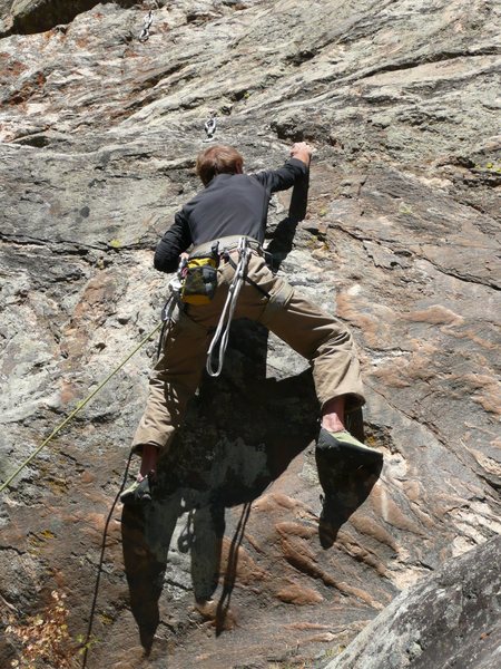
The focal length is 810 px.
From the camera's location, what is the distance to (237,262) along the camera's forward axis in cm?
533

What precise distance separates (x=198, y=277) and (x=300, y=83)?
361cm

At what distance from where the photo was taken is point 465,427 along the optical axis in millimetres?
5355

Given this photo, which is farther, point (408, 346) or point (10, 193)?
point (10, 193)

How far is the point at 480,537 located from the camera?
16.1ft

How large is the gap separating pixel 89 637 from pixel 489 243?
403 cm

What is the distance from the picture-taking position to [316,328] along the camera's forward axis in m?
5.39

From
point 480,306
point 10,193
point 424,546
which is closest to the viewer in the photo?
point 424,546

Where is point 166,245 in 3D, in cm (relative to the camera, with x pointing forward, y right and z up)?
(596, -62, 65)

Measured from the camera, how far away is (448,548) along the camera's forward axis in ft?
16.1

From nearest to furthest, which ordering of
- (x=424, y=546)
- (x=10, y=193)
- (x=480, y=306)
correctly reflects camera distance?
(x=424, y=546)
(x=480, y=306)
(x=10, y=193)

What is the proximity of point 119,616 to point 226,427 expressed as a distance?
1.42m

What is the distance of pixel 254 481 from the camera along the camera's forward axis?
5.44 m

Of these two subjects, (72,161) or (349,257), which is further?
(72,161)

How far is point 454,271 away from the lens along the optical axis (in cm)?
609

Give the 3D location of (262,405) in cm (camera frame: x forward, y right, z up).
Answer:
(570, 8, -50)

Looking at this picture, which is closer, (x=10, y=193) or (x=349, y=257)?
(x=349, y=257)

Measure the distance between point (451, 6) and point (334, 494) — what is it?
205 inches

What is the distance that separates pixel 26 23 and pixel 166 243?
732 cm

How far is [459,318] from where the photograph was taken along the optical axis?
19.1 feet

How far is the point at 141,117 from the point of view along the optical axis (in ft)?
29.3

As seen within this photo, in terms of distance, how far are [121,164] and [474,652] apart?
18.7ft

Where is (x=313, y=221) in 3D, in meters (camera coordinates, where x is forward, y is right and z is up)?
(6.68, 0.52, 0.93)
